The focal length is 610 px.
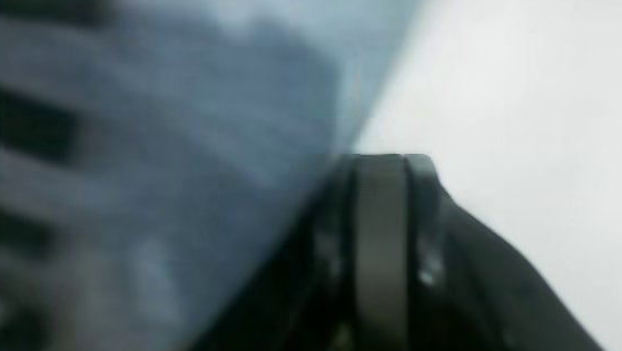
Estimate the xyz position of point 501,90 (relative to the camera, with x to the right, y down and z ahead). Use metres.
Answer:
(0.037, -0.016, 0.115)

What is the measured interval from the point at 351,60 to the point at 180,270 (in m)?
0.053

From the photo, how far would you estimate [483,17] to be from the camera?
11.4cm

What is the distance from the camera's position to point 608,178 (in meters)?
0.114

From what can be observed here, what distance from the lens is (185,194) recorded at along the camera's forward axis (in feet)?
0.406

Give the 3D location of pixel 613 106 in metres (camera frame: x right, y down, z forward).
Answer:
(0.059, -0.014, 0.112)

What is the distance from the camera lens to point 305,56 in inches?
4.62

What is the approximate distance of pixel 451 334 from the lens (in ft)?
0.274

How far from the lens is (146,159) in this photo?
0.123 m

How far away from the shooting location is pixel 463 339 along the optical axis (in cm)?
7.9

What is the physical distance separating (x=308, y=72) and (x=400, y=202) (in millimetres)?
37

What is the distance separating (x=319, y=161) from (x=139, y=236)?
0.124ft

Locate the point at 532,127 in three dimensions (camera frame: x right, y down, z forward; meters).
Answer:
(0.043, -0.010, 0.115)

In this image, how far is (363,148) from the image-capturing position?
0.119 meters

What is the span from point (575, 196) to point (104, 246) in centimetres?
9.3

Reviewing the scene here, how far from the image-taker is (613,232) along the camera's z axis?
115 millimetres

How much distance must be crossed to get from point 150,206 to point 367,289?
0.176 feet

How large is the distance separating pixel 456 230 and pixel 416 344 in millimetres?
18
